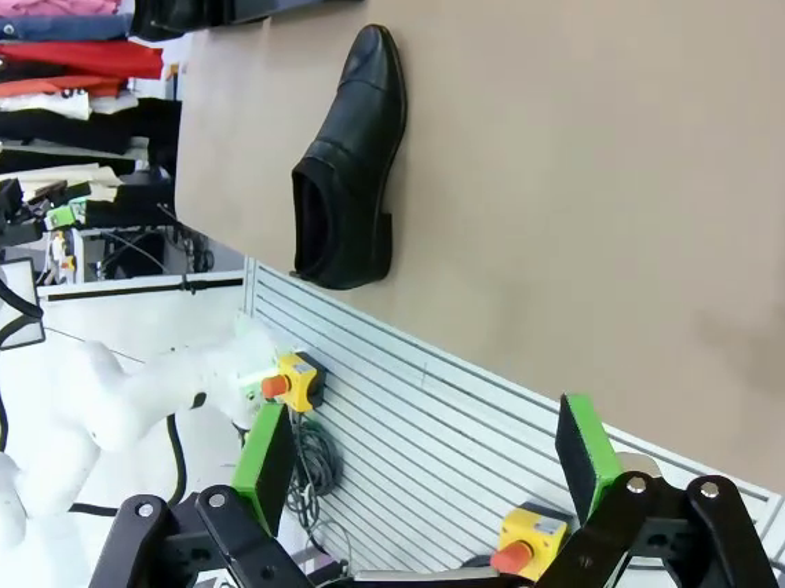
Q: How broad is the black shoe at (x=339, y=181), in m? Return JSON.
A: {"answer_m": 0.088}
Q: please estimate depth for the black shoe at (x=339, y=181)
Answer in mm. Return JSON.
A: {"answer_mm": 450}
